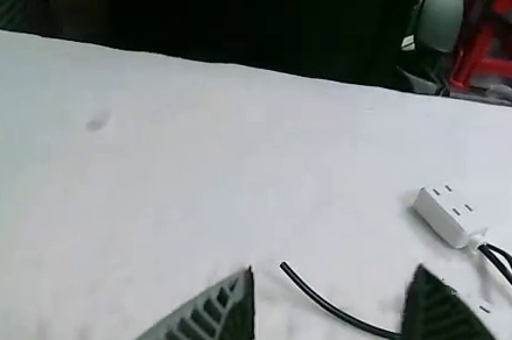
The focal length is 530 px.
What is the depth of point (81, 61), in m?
0.479
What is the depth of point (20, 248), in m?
0.316
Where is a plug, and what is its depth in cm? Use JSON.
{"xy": [440, 205], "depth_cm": 37.3}
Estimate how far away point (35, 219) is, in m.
0.334
